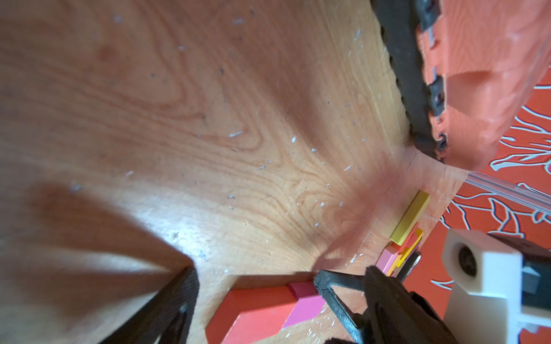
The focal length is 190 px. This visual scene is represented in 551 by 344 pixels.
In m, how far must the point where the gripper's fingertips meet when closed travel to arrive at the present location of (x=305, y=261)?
0.075

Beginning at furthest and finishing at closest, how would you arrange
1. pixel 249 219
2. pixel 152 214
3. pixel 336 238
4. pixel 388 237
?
pixel 388 237
pixel 336 238
pixel 249 219
pixel 152 214

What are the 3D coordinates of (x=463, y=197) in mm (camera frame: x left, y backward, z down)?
(-638, -666, 103)

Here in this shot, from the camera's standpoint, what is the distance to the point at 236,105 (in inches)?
2.92

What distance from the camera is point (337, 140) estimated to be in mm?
123

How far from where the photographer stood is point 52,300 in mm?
63

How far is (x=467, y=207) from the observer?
650mm

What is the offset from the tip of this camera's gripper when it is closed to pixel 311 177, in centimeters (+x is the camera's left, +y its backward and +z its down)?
(-2.1, -2.7, -4.4)

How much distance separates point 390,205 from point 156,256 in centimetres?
25.3

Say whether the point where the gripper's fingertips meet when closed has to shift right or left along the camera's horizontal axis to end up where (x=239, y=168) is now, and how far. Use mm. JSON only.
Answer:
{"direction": "left", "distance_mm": 18}

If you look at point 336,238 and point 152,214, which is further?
point 336,238

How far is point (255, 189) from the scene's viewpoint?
0.097m

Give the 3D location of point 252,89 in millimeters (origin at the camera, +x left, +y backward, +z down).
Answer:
(10, -76, -28)

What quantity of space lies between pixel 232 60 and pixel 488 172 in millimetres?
870

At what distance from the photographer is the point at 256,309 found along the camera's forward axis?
0.118m

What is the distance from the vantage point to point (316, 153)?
0.115 m

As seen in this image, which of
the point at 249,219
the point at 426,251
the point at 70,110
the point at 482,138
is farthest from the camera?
the point at 426,251

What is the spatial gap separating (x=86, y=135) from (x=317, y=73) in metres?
0.088

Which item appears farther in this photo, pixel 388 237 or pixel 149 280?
pixel 388 237

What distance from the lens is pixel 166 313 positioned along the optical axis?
74 millimetres

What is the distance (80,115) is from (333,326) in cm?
40.1

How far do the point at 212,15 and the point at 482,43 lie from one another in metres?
0.102

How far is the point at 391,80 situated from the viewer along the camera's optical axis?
0.133m

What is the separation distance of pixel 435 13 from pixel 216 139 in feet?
0.310

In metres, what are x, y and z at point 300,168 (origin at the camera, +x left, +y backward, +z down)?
(-0.013, -0.112, 0.001)

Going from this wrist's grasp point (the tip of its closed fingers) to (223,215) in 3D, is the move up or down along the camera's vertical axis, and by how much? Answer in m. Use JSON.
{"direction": "up", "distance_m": 0.029}

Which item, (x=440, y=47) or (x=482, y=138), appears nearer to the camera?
(x=440, y=47)
